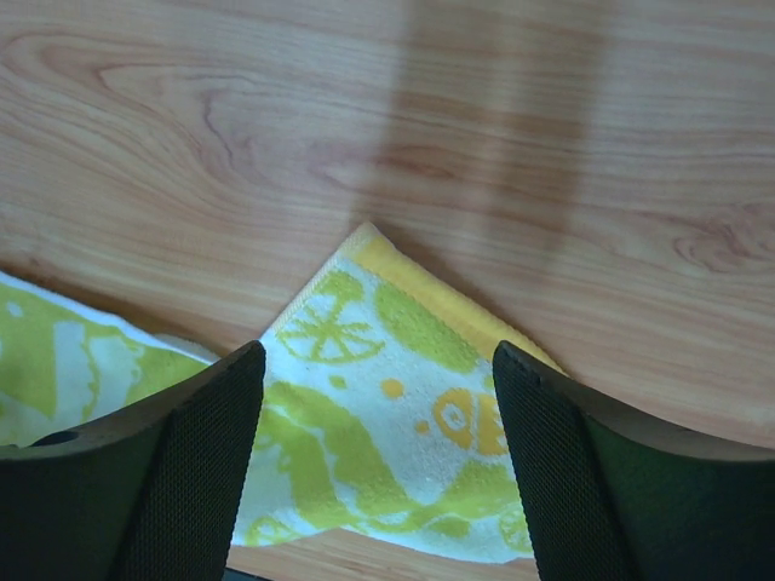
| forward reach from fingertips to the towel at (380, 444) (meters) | 0.006 |
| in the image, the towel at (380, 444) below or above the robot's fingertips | below |
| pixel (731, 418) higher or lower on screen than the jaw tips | lower |
